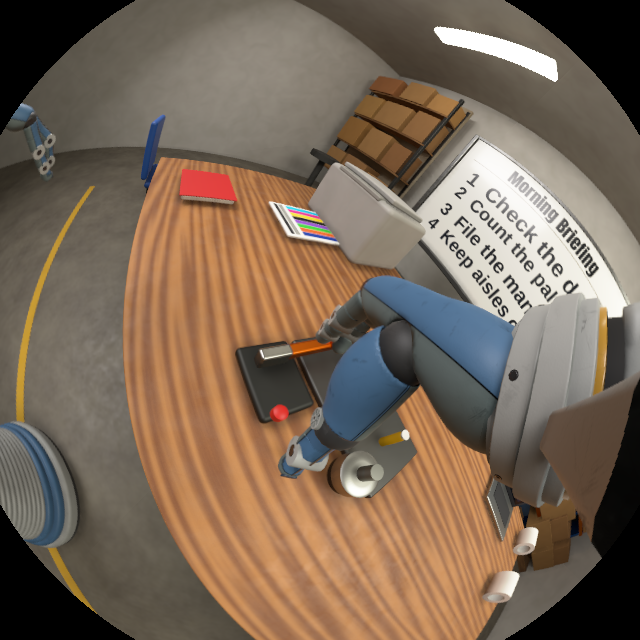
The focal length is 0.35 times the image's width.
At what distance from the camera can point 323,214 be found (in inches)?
44.62

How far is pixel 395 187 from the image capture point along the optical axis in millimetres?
3039

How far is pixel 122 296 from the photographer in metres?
1.018

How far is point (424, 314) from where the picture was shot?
0.102 m

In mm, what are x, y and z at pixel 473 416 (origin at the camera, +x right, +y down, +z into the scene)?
(57, 36, 64)

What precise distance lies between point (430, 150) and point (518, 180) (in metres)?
1.765

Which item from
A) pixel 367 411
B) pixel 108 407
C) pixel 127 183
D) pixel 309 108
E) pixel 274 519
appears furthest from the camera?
pixel 309 108

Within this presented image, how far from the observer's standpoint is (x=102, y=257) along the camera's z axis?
1029mm

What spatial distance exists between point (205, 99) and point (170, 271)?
4111mm

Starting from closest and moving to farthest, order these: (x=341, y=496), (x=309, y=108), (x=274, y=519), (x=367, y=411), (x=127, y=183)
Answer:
(x=367, y=411) < (x=274, y=519) < (x=341, y=496) < (x=127, y=183) < (x=309, y=108)

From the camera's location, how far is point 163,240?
0.553m

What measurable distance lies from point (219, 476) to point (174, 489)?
94 millimetres

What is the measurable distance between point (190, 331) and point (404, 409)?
673 millimetres

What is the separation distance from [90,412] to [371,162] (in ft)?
15.583

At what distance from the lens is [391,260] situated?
3.834 ft

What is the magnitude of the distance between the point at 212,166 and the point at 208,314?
44.42 inches

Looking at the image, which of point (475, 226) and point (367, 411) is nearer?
point (367, 411)

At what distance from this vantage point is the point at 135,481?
0.566 meters

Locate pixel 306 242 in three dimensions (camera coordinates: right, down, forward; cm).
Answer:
(-6.1, -35.1, 96.5)

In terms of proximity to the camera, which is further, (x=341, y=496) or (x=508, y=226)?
(x=508, y=226)

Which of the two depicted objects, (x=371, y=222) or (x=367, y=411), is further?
(x=371, y=222)

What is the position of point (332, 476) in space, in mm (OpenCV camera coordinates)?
(27, 333, 392)

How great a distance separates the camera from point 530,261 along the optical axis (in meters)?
1.258
